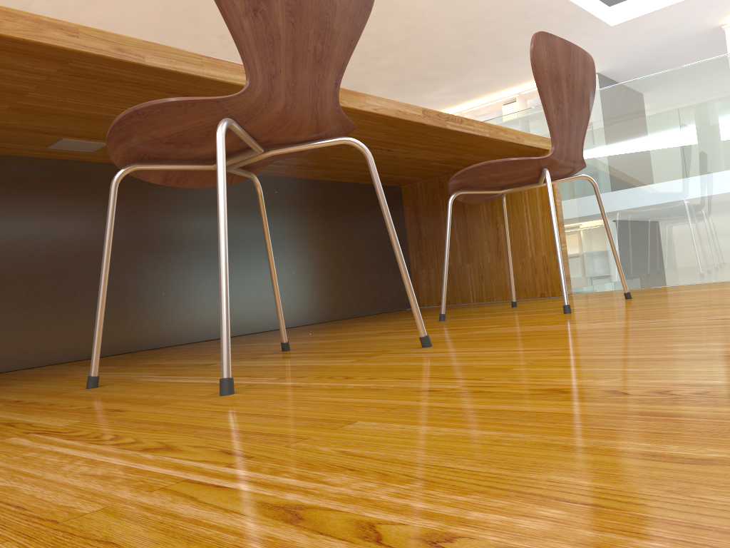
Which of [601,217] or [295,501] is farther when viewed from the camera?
[601,217]

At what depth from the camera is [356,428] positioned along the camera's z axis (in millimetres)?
494

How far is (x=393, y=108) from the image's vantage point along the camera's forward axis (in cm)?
170

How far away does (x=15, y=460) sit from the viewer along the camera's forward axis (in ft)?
1.69

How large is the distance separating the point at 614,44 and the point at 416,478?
27.8 feet

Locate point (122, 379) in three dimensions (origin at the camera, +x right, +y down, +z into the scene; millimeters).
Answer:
(-415, 181, 1080)

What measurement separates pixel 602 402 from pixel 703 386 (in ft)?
0.30

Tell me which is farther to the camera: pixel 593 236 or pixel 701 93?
pixel 593 236

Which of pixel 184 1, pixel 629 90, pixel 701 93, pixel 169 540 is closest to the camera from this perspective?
pixel 169 540

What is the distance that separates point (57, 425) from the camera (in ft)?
2.20

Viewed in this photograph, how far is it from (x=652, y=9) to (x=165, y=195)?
21.8ft

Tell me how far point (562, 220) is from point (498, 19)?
16.7 feet

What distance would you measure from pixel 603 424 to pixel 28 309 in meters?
1.61

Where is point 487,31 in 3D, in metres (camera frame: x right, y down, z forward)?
(1.36, -2.71, 7.05)

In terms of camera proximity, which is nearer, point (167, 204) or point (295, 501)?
point (295, 501)

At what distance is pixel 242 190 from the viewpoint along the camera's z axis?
2.21 metres

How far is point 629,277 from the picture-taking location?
93.0 inches

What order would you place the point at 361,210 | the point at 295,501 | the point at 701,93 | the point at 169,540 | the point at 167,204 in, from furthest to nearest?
the point at 361,210
the point at 701,93
the point at 167,204
the point at 295,501
the point at 169,540

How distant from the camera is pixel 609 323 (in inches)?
44.2

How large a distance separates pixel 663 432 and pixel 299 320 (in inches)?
78.8

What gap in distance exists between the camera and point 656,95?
228 centimetres

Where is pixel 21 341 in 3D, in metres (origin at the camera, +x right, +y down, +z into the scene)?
(-0.89, 0.17, 1.63)

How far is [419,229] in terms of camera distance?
2830 millimetres
